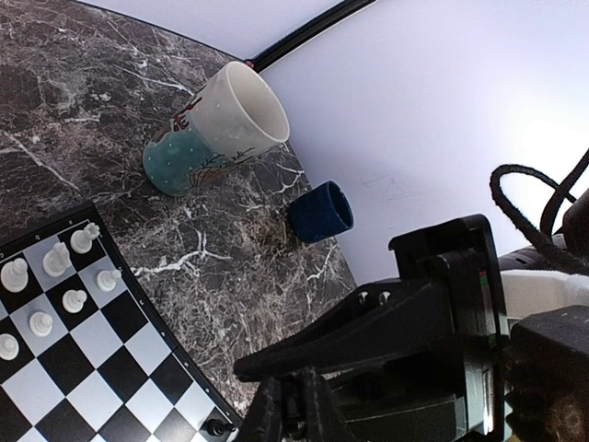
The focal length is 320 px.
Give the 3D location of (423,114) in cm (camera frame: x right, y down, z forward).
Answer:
(30.6, -24.0, 63.3)

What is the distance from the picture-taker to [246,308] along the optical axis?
0.363 metres

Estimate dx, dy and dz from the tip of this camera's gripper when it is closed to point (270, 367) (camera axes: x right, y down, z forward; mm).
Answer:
(-8, -4, 8)

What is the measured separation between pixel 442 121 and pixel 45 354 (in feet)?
2.463

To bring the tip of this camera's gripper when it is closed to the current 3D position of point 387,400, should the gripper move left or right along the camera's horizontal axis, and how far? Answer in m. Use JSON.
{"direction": "right", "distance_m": 0.034}

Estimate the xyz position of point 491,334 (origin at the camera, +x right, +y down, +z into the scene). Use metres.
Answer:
(0.076, 0.041, 0.095)

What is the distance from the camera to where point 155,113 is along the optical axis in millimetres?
357

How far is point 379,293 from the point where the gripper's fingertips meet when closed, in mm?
60

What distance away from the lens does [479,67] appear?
55.4 cm

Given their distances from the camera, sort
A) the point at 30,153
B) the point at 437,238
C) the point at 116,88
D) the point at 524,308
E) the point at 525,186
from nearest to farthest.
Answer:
the point at 524,308
the point at 437,238
the point at 30,153
the point at 116,88
the point at 525,186

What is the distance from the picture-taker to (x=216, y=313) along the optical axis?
12.58 inches

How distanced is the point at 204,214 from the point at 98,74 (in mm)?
214

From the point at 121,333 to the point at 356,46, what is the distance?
0.742 m

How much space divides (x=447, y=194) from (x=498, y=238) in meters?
0.158

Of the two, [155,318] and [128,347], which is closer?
[128,347]

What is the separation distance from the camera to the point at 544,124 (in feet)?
1.679

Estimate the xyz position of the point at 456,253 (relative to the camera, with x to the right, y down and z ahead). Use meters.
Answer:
(0.061, 0.011, 0.102)

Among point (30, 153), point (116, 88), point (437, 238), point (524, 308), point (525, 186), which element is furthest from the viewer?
point (525, 186)

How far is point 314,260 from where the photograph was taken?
560 millimetres

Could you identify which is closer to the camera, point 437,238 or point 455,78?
point 437,238

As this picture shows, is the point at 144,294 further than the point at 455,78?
No

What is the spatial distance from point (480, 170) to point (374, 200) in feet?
0.852

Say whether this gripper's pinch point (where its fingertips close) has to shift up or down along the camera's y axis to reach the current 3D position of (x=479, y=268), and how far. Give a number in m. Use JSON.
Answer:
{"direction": "up", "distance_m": 0.037}

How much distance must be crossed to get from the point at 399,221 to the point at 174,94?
0.544 m

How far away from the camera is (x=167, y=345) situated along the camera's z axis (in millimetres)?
235

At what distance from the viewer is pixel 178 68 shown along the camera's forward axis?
43.3 centimetres

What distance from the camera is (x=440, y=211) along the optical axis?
65.5 centimetres
